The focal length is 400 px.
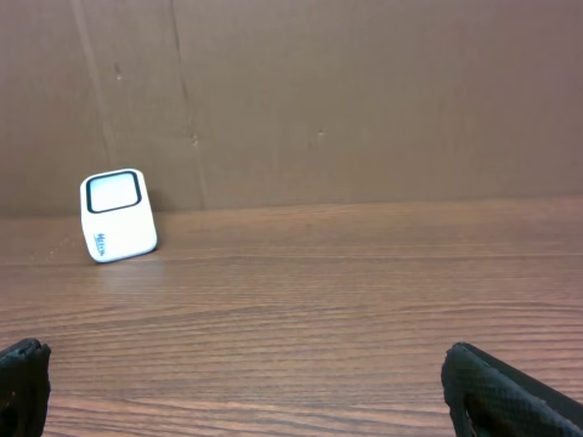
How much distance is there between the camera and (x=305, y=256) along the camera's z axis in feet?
1.62

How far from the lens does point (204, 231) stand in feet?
1.88

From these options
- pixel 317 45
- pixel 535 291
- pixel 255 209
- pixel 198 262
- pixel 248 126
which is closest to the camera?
pixel 535 291

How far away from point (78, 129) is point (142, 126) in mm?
110

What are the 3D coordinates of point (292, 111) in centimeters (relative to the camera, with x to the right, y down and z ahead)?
(0.0, -15.6, 57.4)

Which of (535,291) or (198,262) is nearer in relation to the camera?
(535,291)

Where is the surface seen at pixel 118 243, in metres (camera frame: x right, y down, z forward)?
(-0.227, 0.033, 0.499)

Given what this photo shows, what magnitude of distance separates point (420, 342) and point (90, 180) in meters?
0.47

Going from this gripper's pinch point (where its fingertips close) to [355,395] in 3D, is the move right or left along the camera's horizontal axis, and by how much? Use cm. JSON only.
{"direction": "right", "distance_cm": 5.7}

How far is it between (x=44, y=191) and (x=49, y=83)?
0.19 meters

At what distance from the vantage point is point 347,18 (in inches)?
20.43

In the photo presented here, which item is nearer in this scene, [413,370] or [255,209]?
[413,370]

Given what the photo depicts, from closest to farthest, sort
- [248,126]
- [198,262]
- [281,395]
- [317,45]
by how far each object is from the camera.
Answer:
[281,395] < [198,262] < [317,45] < [248,126]

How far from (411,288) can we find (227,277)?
20.3 centimetres

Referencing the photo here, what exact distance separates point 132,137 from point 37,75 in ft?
0.56

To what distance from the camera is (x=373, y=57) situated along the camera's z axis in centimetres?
53.9

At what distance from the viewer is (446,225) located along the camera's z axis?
0.55 m

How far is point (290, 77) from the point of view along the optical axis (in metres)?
0.55

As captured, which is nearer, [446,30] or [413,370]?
[413,370]

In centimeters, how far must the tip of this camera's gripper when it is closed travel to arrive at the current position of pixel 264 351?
27.1

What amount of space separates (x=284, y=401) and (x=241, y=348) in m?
0.07

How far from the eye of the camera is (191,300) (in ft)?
1.39

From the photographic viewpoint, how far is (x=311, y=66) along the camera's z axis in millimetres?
546

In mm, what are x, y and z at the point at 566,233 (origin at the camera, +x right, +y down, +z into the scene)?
(334, 18, 510)

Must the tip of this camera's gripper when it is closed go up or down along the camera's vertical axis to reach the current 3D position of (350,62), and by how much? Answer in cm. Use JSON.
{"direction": "up", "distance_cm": 24.6}

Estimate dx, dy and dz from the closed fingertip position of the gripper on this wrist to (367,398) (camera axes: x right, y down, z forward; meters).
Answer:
(0.066, 0.102, 0.209)

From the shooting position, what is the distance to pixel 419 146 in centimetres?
58.9
